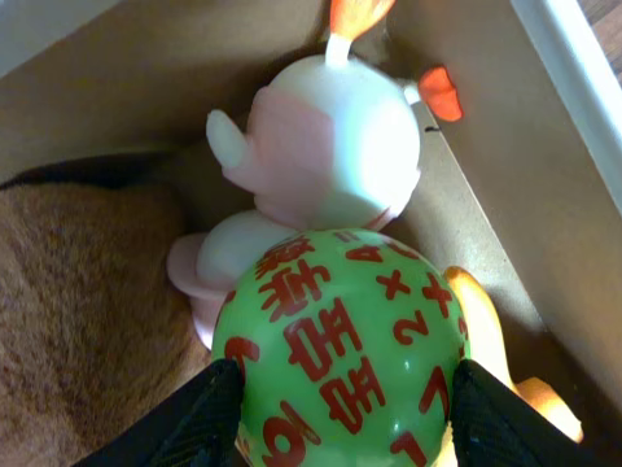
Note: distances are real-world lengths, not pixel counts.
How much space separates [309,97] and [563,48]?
65mm

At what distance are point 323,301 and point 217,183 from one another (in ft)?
0.319

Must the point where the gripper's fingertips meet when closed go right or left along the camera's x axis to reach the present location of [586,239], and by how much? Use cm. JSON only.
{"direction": "right", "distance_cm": 5.4}

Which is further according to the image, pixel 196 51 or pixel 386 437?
pixel 196 51

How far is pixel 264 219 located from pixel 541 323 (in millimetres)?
112

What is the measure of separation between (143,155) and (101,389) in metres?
0.077

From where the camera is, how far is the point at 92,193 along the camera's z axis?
0.404 ft

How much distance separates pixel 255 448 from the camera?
8.6 cm

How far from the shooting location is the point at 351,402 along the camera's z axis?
7.8cm

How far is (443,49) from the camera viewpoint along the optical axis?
0.346 ft

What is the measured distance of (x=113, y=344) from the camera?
110mm

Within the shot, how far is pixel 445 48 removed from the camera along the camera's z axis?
10.4 cm

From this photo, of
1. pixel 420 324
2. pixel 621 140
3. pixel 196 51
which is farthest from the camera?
pixel 196 51

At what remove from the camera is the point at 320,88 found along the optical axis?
113 mm

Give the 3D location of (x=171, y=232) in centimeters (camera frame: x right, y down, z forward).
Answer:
(-4.6, 0.0, 14.4)

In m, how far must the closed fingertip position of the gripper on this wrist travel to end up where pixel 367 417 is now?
0.019

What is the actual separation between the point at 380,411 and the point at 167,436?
37 mm

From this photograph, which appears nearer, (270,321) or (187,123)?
(270,321)

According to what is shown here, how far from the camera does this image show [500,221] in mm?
141

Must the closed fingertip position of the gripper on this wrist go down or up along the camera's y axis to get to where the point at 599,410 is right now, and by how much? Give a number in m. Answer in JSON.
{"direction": "down", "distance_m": 0.031}

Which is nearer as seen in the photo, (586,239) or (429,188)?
(586,239)

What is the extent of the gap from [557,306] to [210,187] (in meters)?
0.130

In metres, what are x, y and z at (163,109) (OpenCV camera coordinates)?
(-0.042, -0.035, 0.122)

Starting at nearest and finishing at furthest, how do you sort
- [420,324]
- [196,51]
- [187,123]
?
[420,324]
[196,51]
[187,123]

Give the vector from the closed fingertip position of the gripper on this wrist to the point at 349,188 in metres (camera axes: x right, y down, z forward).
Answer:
(0.005, -0.046, 0.021)

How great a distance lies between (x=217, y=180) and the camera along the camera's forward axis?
6.53 inches

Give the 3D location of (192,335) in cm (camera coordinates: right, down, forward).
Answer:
(-3.7, 3.2, 13.5)
